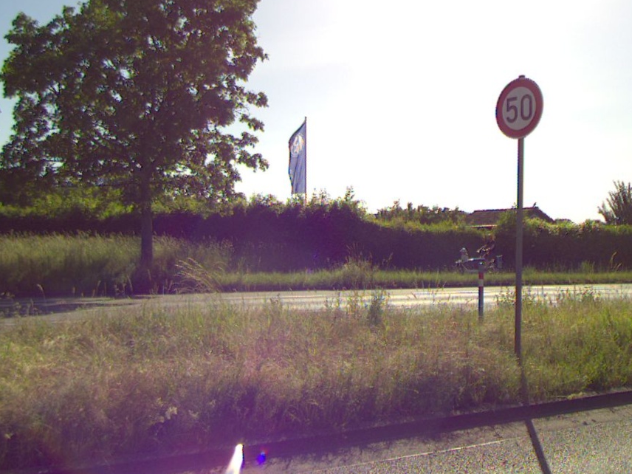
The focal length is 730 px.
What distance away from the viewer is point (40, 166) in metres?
28.1

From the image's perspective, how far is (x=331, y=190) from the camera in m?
33.6

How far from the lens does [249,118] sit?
1159 inches

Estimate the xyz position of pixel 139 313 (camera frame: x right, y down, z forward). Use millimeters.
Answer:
(-1985, 832, 8251)

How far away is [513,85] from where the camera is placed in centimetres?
740

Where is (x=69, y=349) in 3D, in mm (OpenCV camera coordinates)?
(-2364, 1036, 6992)

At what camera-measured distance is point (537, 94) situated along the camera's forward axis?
7096 mm

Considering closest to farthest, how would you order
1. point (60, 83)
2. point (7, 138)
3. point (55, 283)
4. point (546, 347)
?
1. point (546, 347)
2. point (55, 283)
3. point (60, 83)
4. point (7, 138)

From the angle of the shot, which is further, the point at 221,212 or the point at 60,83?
the point at 221,212

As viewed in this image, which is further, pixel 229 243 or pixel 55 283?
pixel 229 243

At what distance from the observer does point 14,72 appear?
24.9 m

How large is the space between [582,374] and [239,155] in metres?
23.4

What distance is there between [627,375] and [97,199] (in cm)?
2819

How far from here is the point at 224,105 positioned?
23.9 metres

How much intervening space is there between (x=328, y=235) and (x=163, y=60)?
39.0 feet

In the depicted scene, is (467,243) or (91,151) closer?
(91,151)

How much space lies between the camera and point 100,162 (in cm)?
2753

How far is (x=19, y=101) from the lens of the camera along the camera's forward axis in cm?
2660

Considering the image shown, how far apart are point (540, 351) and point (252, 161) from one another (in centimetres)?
2201

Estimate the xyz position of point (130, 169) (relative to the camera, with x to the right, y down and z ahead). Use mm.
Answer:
(-7475, -2630, 29395)

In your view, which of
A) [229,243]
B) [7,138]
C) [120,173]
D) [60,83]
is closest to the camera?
[60,83]

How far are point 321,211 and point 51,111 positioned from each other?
11954 millimetres

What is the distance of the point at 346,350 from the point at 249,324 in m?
1.79
